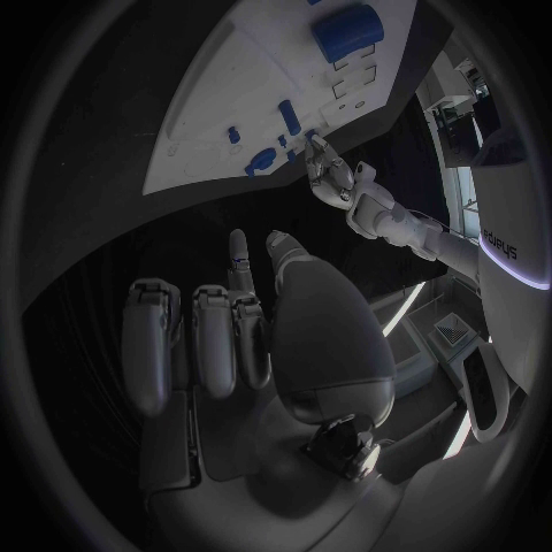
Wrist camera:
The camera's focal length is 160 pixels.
Find the depth of the surface at (231, 123). In inches, please.
Answer:
5.8
camera to the surface at (350, 125) distance pls
In inches, please.
Answer:
13.0
Straight-line distance, the surface at (253, 128) to the surface at (231, 123) (inches)?
Answer:
1.7
Compared with the surface at (282, 117), is the surface at (338, 119) farther from the camera? (yes/no)
Answer:
Yes.
Depth of the surface at (253, 128) from the viewer (inches)?
Answer:
7.0
The surface at (219, 167) vs the surface at (261, 109), which is nearer the lens?
Answer:
surface at (261, 109)
What's the length of the vector from the surface at (219, 167) to the surface at (282, 117) (inches)?
Answer:
5.5
